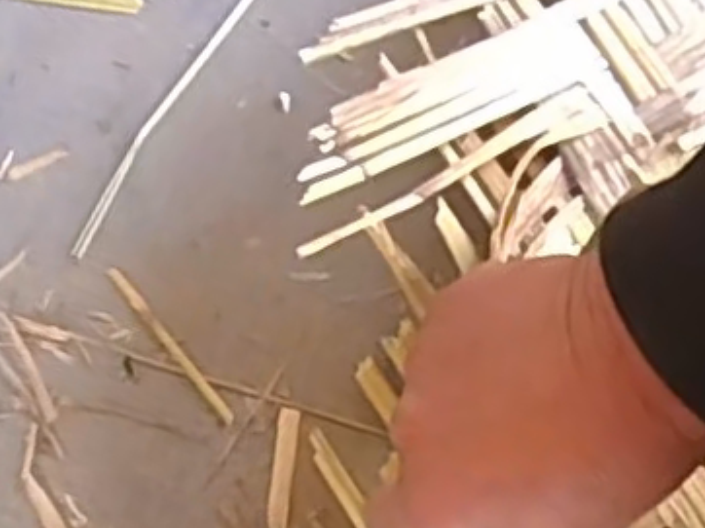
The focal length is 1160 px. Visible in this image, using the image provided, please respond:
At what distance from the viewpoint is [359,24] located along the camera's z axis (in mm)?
501

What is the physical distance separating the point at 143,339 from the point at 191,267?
1.58 inches

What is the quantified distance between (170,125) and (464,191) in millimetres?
148

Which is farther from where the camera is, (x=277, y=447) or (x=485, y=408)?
(x=277, y=447)

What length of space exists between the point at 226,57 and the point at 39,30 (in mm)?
95

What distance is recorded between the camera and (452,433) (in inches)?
13.47

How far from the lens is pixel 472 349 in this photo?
344 mm

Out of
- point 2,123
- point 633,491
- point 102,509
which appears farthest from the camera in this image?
point 2,123

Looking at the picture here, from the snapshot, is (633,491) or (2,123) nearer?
(633,491)

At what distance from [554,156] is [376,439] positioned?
0.146 meters

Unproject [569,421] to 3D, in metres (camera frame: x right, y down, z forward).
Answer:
(0.058, 0.042, 0.322)

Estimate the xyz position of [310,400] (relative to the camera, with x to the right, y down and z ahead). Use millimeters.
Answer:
(-18, 59, 507)

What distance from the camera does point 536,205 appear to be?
507 mm

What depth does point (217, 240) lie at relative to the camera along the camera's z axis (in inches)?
20.93

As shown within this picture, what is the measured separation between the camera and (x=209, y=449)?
1.639 feet

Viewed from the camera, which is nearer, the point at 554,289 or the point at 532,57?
the point at 554,289

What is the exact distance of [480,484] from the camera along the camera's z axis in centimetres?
33.6

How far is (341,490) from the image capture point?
49.6cm

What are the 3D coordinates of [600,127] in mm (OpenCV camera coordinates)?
(111, -61, 528)

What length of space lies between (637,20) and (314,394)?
0.234m

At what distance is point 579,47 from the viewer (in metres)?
0.541

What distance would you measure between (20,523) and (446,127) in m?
0.246

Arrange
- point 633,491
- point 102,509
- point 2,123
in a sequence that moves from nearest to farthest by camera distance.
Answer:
point 633,491 < point 102,509 < point 2,123
